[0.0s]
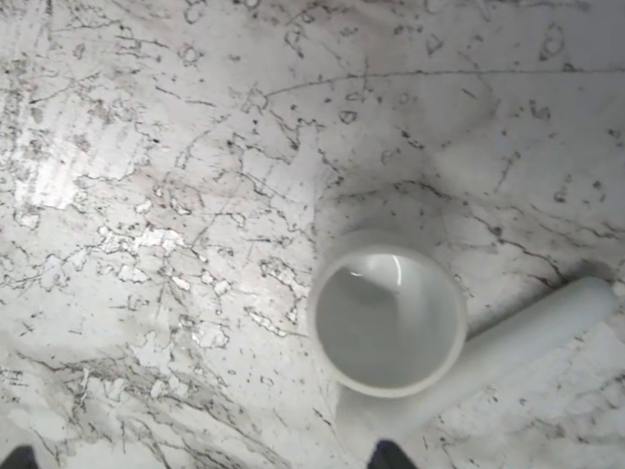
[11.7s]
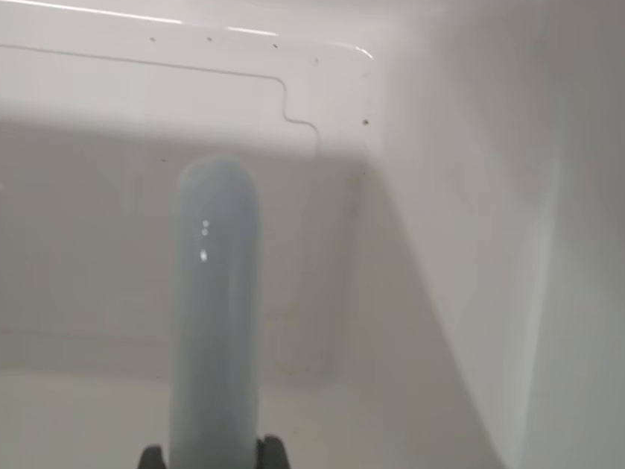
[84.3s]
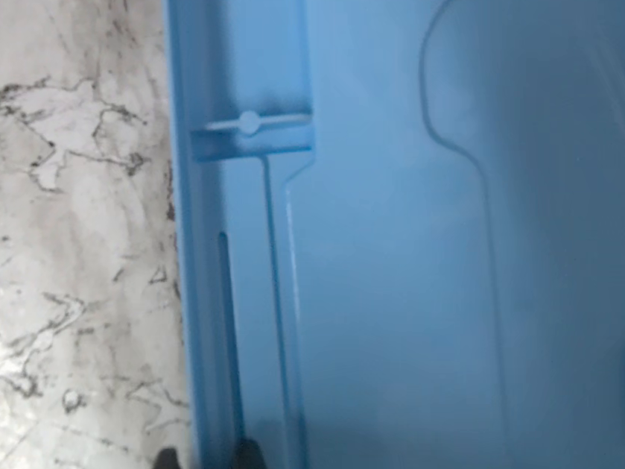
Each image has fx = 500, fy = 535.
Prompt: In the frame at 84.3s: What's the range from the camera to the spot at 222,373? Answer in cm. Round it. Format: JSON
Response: {"answer_cm": 10}

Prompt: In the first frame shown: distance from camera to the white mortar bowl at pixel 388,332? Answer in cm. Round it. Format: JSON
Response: {"answer_cm": 18}

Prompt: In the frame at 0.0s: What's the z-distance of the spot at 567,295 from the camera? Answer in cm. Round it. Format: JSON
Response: {"answer_cm": 19}

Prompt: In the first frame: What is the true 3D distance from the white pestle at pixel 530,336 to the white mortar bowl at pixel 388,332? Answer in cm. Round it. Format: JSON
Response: {"answer_cm": 4}

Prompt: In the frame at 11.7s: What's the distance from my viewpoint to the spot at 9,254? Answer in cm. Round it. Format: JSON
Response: {"answer_cm": 23}

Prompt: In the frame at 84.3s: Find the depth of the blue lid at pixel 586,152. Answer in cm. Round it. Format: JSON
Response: {"answer_cm": 11}

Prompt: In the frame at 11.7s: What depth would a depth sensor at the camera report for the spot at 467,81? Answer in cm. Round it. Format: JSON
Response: {"answer_cm": 21}

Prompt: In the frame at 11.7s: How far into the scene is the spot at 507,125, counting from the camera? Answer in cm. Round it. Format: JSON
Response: {"answer_cm": 19}

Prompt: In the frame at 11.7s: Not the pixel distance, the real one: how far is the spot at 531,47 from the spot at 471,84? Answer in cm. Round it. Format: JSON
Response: {"answer_cm": 3}

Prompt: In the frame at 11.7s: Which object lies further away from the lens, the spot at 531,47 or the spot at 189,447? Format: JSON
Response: {"answer": "spot at 531,47"}

